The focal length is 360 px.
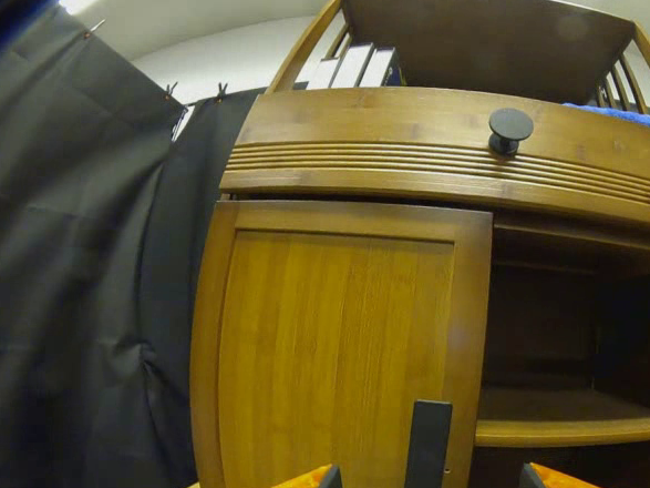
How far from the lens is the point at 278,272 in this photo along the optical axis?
0.326 meters

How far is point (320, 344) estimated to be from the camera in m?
0.295

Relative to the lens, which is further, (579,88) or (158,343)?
(158,343)

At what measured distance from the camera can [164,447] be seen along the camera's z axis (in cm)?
88.0

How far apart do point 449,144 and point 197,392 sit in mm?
363

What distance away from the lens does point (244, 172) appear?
364 mm

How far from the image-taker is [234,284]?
335 millimetres

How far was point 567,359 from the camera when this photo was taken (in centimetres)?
50.5

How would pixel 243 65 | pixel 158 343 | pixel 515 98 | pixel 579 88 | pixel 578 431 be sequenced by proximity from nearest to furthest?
1. pixel 578 431
2. pixel 515 98
3. pixel 579 88
4. pixel 158 343
5. pixel 243 65

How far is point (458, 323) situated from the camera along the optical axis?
0.267 metres

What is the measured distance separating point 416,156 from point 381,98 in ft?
0.330

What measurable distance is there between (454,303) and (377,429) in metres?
0.141

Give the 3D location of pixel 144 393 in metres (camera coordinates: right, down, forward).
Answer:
(-0.598, 0.466, 0.911)

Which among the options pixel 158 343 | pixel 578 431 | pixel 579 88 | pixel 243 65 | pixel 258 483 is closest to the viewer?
pixel 578 431

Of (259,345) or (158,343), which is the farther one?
(158,343)

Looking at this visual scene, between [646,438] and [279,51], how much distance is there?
81.99 inches

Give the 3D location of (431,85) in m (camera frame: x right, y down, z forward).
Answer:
(0.228, -0.457, 0.782)

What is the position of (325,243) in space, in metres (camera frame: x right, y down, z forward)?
(0.000, -0.001, 0.322)

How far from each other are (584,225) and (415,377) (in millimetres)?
223

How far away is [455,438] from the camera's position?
9.31 inches

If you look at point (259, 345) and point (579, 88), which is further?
point (579, 88)

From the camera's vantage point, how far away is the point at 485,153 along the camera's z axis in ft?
0.980

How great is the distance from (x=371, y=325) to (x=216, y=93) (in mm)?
1363
